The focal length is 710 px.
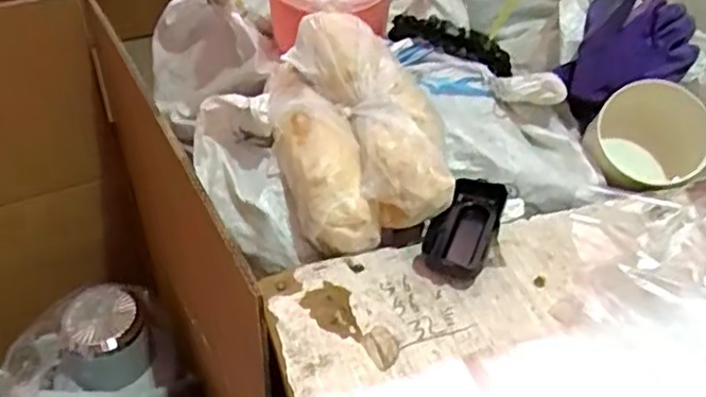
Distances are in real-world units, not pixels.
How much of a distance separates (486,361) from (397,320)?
73 millimetres

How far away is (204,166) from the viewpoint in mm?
645

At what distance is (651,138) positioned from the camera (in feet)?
2.347

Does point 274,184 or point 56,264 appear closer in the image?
point 274,184

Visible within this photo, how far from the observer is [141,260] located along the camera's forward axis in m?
1.067

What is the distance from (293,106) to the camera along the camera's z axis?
0.632 meters

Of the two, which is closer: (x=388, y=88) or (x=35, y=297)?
(x=388, y=88)

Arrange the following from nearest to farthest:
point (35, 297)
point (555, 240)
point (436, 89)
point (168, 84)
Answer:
point (555, 240)
point (436, 89)
point (168, 84)
point (35, 297)

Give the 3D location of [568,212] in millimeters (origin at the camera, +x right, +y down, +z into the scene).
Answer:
(193, 13, 646)

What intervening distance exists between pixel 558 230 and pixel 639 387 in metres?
0.168

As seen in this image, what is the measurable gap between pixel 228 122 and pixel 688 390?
1.367 feet

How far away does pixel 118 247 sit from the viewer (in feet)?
3.425

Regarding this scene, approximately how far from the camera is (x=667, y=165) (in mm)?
727

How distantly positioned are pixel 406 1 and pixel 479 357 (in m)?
0.494

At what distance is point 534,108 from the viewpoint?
28.40 inches

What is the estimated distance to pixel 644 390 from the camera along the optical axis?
49.6 centimetres

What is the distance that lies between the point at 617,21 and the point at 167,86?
22.03 inches

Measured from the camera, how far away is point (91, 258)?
40.95 inches

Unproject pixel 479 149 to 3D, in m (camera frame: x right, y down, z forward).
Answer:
(0.118, -0.046, 0.667)

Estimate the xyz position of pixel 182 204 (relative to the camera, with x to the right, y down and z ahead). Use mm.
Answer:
(-185, 6, 767)

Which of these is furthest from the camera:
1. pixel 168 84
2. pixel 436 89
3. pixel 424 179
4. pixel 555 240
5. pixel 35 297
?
pixel 35 297

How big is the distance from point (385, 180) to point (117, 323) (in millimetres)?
435

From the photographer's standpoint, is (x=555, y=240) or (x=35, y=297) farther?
(x=35, y=297)
